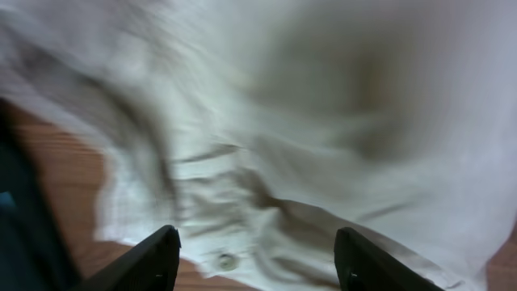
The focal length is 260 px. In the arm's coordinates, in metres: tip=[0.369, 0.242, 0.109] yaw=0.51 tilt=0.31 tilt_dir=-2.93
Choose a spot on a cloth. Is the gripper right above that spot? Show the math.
Cloth: pixel (292, 120)
Spot straight below the gripper: (301, 142)
Error right in the image ≈ -0.009 m
Error up in the image ≈ 0.017 m
Image right, in the arm's axes = (cos(yaw), sin(yaw)) = (cos(0.51), sin(0.51)) = (0.873, 0.488)
Image up, in the arm's axes = (-sin(yaw), cos(yaw)) = (-0.488, 0.873)
Move = error right × image right + error up × image up = -0.009 × (0.873, 0.488) + 0.017 × (-0.488, 0.873) = (-0.016, 0.010) m
Goal = tip + move = (0.369, 0.242) + (-0.016, 0.010) = (0.353, 0.252) m
Distance to move = √((-0.016)² + 0.010²) = 0.019 m
Lined up (within 0.02 m)? 0.019 < 0.02, so yes
